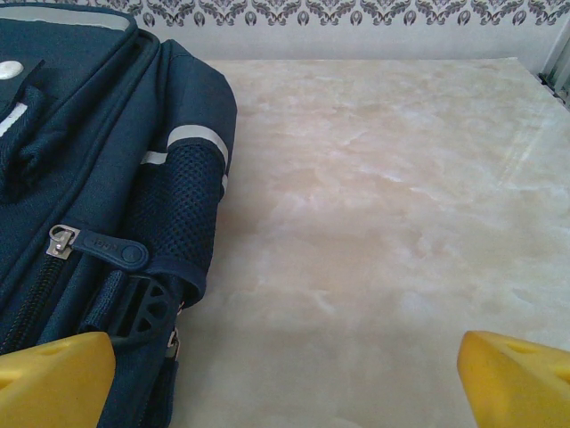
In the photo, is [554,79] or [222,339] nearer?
[222,339]

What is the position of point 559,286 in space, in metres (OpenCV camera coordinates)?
(0.157, 0.039, 0.198)

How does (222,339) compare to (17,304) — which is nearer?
(17,304)

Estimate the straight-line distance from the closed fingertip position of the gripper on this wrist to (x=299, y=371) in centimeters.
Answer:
8.5

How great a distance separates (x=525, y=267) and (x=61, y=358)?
234 millimetres

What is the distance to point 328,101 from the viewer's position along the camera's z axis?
0.346m

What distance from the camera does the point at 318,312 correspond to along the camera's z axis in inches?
7.49

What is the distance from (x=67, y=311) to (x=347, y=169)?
205 mm

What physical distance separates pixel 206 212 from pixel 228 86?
0.118 meters

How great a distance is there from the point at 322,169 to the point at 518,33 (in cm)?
31.6

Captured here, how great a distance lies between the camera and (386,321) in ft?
0.610

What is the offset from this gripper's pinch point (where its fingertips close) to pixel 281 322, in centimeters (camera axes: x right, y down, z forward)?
(-0.2, 2.0, 9.3)

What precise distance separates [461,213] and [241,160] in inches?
6.62

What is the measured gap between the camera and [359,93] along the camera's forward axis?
0.357 m

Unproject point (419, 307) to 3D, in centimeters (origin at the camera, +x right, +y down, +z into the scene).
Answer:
(7.3, 4.9, 19.1)

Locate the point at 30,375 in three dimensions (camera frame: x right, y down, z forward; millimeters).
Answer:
(-50, 31, 67)

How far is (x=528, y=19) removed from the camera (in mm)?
384

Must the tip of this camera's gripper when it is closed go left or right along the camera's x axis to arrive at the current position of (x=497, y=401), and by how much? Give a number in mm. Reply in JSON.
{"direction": "right", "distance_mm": 48}

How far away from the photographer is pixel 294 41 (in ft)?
1.351

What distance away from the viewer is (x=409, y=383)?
16.4 cm

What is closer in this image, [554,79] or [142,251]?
[142,251]

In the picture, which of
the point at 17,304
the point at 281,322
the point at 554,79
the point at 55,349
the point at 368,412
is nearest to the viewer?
the point at 55,349

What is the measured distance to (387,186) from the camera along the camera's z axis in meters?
0.259

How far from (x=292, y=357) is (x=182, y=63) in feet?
0.651

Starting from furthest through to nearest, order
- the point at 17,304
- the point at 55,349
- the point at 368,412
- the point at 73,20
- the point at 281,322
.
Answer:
the point at 73,20 → the point at 281,322 → the point at 368,412 → the point at 17,304 → the point at 55,349

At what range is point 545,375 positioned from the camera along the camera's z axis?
0.067 metres

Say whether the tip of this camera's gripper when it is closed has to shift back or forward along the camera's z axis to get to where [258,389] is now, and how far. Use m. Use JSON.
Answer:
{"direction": "forward", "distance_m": 0.070}
